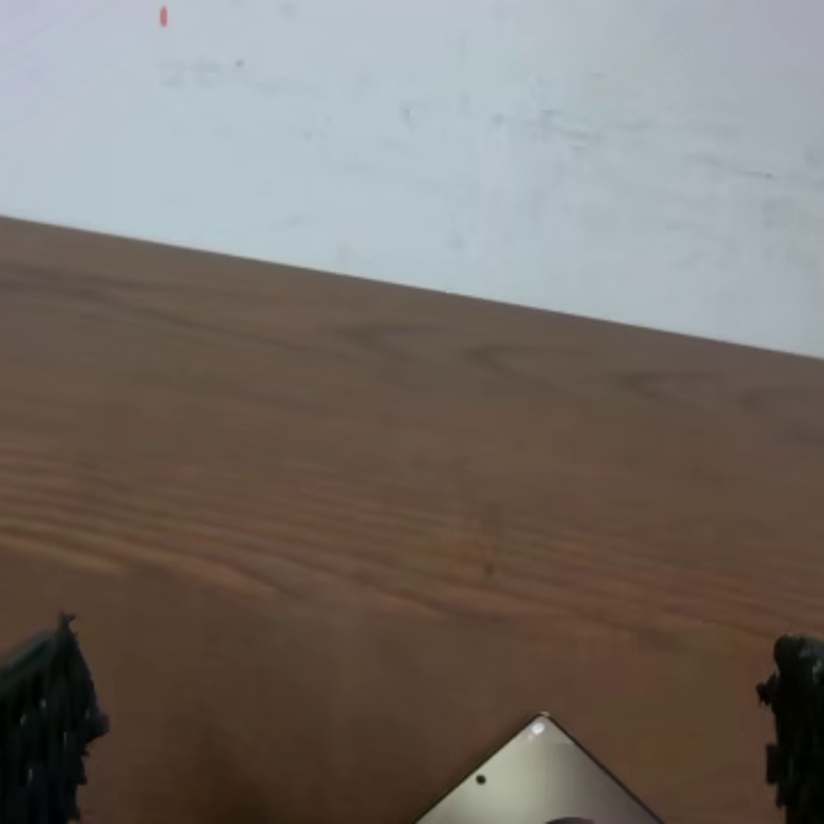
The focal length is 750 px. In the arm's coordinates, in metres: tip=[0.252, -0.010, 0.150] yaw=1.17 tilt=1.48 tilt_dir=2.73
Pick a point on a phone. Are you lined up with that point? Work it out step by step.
Phone: pixel (541, 786)
Where the gripper would land if it went straight down: below the picture
Error right in the picture ≈ 0.060 m
Error up in the picture ≈ 0.084 m
Picture right, in the arm's axes = (cos(yaw), sin(yaw)) = (cos(1.17), sin(1.17)) = (0.390, 0.921)
Picture up, in the arm's axes = (-sin(yaw), cos(yaw)) = (-0.921, 0.390)
Move = error right × picture right + error up × picture up = 0.060 × (0.390, 0.921) + 0.084 × (-0.921, 0.390) = (-0.054, 0.088) m
Target = tip + move = (0.252, -0.010) + (-0.054, 0.088) = (0.198, 0.078) m
Length of the move = √((-0.054)² + 0.088²) = 0.103 m
Lined up (within 0.02 m)? 0.103 ≥ 0.02, so no
